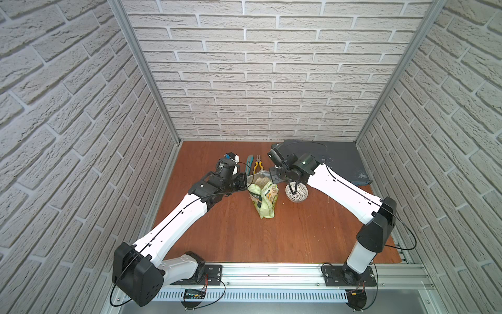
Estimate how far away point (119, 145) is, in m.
0.747
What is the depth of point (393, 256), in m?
0.809
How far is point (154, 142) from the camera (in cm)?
100.0
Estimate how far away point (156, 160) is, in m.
1.039
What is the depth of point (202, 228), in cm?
88.0
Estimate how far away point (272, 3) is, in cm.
71.6
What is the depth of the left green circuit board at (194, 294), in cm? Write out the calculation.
Edges: (183, 294), (205, 294)
Physical span ≈ 8.8 cm
Span in the image = 205 - 183 = 22 px
Focal length ≈ 190 px
Depth = focal length * physical span / span in the image = 190 * 8.8 / 22 = 76.0 cm
